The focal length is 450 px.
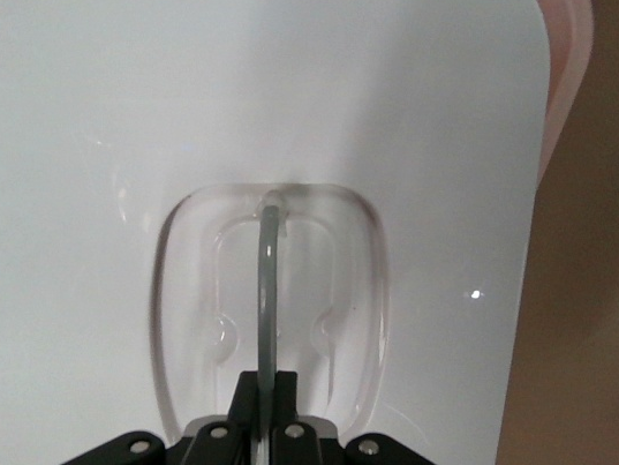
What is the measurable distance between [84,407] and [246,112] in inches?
5.40

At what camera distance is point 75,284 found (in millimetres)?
171

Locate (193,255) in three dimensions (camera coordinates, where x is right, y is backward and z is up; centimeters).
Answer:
(-4.6, -17.5, -0.9)

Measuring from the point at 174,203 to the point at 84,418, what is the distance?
0.323 ft

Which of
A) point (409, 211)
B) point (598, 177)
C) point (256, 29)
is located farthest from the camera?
point (598, 177)

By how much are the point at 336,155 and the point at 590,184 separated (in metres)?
0.343

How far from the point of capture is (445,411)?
0.202 metres

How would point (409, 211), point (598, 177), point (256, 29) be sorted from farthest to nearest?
point (598, 177), point (409, 211), point (256, 29)

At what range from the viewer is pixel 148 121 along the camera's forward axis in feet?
0.525

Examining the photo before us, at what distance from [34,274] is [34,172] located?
3.9 centimetres

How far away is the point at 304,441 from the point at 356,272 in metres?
0.080

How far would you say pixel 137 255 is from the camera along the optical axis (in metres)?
0.172

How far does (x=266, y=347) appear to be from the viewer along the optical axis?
0.163 metres

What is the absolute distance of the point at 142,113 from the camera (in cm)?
15.9

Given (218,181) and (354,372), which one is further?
(354,372)

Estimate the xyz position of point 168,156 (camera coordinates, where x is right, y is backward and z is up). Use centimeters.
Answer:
(-5.2, -16.4, 2.8)

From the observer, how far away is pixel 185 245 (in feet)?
0.570

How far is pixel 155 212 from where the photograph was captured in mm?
169

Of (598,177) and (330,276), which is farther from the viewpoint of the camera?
(598,177)

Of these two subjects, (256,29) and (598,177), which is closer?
(256,29)

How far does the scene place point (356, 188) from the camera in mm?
172

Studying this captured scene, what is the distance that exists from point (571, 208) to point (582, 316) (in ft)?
0.368

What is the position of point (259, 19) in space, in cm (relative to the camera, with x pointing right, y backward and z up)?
(-1.7, -15.3, 7.4)
